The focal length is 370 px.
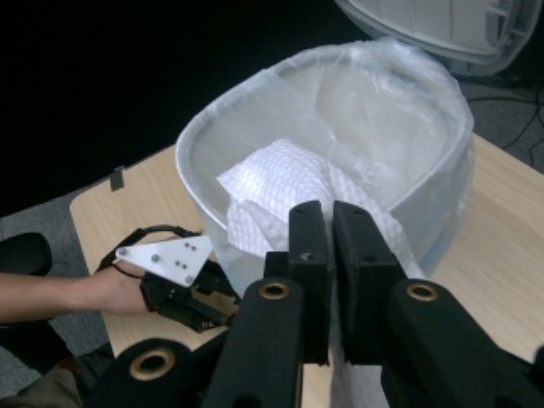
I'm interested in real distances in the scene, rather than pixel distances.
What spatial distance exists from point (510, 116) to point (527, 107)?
90mm

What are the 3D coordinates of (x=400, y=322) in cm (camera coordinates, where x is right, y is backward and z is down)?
(2.3, -6.4, 2.1)

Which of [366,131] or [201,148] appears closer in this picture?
[201,148]

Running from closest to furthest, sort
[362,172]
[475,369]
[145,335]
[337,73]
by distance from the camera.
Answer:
[475,369] < [337,73] < [362,172] < [145,335]

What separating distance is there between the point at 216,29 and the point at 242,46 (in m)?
0.119

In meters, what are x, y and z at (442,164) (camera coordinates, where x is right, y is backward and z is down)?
(0.110, -0.233, -0.026)

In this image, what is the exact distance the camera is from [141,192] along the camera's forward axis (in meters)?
0.615

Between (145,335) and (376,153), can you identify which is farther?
(145,335)

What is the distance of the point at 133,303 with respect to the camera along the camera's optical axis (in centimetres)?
40.2

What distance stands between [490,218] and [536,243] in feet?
0.194

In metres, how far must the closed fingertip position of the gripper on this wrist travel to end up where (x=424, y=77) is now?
0.223

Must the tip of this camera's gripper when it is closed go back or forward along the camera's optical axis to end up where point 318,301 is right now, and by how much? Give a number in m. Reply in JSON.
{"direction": "back", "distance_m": 0.034}

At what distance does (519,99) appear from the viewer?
1524 millimetres

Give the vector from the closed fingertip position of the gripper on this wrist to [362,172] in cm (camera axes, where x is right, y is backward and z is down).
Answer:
(8.2, -27.3, -4.0)

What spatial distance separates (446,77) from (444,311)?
0.259 metres

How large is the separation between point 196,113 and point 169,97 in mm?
128

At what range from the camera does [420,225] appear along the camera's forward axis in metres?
0.235

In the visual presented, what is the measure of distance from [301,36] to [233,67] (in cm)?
29.5

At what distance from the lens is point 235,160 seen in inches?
13.18

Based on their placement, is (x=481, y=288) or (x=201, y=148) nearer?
(x=201, y=148)

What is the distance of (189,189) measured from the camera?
257mm

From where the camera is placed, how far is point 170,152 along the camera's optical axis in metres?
0.664

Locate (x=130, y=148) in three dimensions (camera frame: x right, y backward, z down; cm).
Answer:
(-52.1, -138.3, -20.4)

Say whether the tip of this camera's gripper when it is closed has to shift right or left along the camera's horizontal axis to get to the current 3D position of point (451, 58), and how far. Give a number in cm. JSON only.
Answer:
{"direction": "right", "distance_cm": 11.8}

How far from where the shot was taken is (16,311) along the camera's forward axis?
16.51 inches

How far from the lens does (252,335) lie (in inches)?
2.28

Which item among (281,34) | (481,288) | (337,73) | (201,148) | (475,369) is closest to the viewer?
(475,369)
